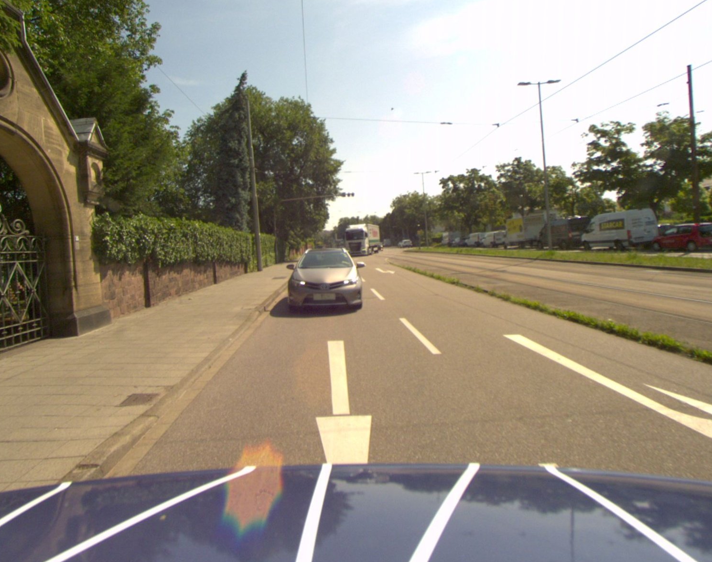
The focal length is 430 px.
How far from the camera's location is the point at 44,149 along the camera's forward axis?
699cm

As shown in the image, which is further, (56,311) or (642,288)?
(642,288)

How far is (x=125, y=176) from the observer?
29.8 ft

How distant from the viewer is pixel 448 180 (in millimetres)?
69412

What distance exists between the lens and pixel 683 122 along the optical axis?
30287 millimetres

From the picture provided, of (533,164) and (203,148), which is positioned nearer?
(203,148)

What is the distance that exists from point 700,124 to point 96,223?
38.0m

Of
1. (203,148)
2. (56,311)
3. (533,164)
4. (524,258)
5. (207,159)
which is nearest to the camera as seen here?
(56,311)

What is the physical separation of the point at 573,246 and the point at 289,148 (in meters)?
26.0

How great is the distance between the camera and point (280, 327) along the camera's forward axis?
9.05m

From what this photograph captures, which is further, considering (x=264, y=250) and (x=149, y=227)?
(x=264, y=250)

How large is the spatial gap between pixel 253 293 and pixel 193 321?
16.7 feet

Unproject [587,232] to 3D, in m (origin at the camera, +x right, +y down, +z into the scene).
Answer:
(16.68, -3.65, 32.89)

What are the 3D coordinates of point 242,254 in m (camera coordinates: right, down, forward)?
(-6.13, -1.44, 22.41)

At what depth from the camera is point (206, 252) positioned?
15593 mm

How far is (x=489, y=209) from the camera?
59.4 metres

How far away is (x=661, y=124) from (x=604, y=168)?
5.02 metres

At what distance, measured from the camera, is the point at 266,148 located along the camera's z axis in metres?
40.9

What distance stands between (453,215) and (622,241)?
1701 inches

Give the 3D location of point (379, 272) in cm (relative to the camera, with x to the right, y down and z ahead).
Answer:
(114, -53, 2404)

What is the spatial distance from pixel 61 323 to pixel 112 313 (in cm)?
201

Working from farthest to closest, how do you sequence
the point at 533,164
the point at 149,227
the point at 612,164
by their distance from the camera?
the point at 533,164, the point at 612,164, the point at 149,227

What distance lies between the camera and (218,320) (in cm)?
964
